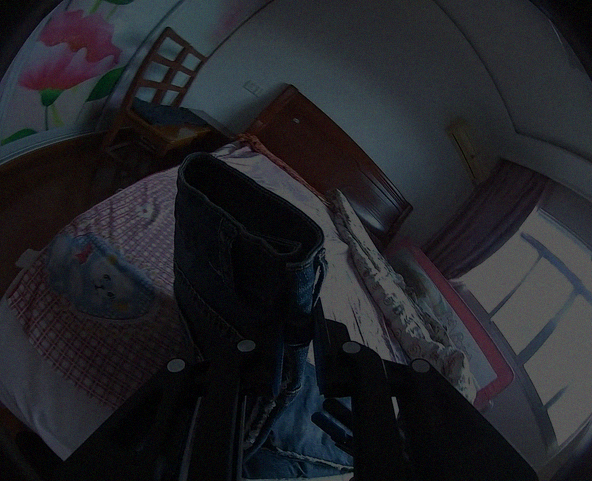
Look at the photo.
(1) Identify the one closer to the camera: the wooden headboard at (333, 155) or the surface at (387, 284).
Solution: The surface at (387, 284).
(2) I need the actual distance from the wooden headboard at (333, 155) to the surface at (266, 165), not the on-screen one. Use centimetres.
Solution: Roughly 77 centimetres.
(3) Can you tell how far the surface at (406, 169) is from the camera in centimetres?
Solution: Roughly 190 centimetres.
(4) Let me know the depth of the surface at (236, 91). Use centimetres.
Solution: Roughly 146 centimetres.
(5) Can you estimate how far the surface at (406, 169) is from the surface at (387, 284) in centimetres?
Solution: Roughly 140 centimetres.
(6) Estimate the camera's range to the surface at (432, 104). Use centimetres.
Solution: Roughly 158 centimetres.
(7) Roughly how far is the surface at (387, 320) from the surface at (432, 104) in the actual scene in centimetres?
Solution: Roughly 206 centimetres.
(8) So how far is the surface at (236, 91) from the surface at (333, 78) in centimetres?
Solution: Roughly 79 centimetres.
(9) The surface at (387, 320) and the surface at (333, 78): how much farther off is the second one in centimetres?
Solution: Roughly 62 centimetres.
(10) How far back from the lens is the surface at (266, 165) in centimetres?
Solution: Roughly 121 centimetres.
